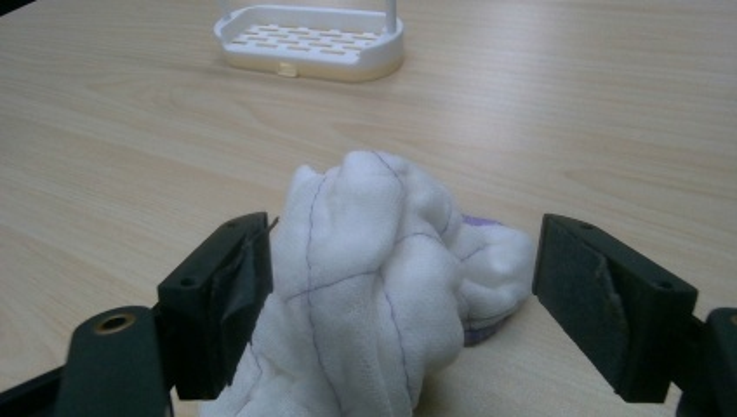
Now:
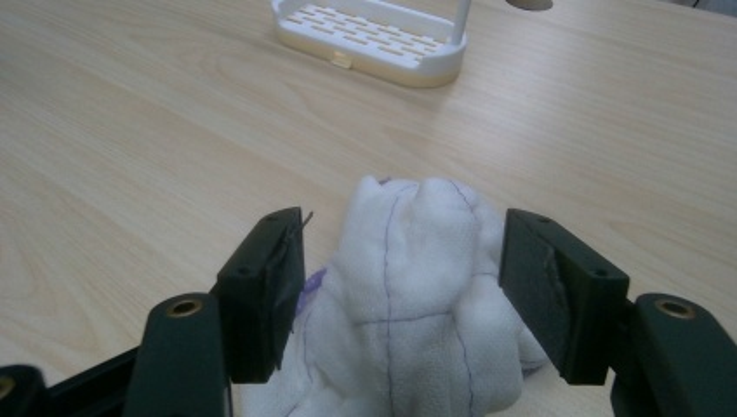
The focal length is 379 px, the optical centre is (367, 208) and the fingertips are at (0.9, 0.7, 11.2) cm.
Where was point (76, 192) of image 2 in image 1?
[40, 237]
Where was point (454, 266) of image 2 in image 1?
[375, 228]
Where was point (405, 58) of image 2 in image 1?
[347, 55]
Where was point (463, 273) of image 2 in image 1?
[385, 234]
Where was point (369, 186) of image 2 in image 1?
[303, 174]
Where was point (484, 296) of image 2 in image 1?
[414, 254]
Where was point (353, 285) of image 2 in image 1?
[280, 266]
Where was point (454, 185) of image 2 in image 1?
[377, 154]
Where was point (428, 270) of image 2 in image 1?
[348, 236]
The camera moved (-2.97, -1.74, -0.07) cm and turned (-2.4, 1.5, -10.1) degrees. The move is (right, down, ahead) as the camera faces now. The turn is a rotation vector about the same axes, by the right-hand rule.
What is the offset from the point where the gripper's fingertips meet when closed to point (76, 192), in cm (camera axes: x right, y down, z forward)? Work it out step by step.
In image 1: (40, 237)
Lens distortion: small
Corrected for the turn = (40, 237) rotated by (2.4, -1.5, 10.1) degrees = (23, 162)
Shift in x = 23 − 76 = -53 px
Pixels from centre = 23 − 367 = -344 px
Depth = (focal length × move right − pixels from centre × move ahead) / shift = (379 × (-2.97) − (-344) × (-0.07)) / (-53) = (-1125.63 − 24.08) / (-53) = -1149.71 / (-53) = 21.7 cm
Right of the camera = (x − centre x) × depth / focal length = (76 − 367) × 21.7 / 379 = -16.7 cm
Down from the camera = (y − centre y) × depth / focal length = (192 − 208) × 21.7 / 379 = -0.9 cm
From the fingertips = (right, down, depth) − fingertips = (-16.7, -0.9, 21.7) − (0.9, 0.7, 11.2) = (-17.6, -1.6, 10.5) cm
Would the fingertips close on that exact spot? no
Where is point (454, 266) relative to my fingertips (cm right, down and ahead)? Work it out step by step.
In image 1: (375, 228)
Lens distortion: small
Corrected for the turn = (375, 228) rotated by (2.4, -1.5, 10.1) degrees = (363, 212)
Shift in x = 363 − 454 = -91 px
Pixels from centre = 363 − 367 = -4 px
Depth = (focal length × move right − pixels from centre × move ahead) / shift = (379 × (-2.97) − (-4) × (-0.07)) / (-91) = (-1125.63 − 0.28) / (-91) = -1125.91 / (-91) = 12.4 cm
Right of the camera = (x − centre x) × depth / focal length = (454 − 367) × 12.4 / 379 = 2.8 cm
Down from the camera = (y − centre y) × depth / focal length = (266 − 208) × 12.4 / 379 = 1.9 cm
From the fingertips = (right, down, depth) − fingertips = (2.8, 1.9, 12.4) − (0.9, 0.7, 11.2) = (1.9, 1.2, 1.2) cm
Would the fingertips close on that exact spot? maybe
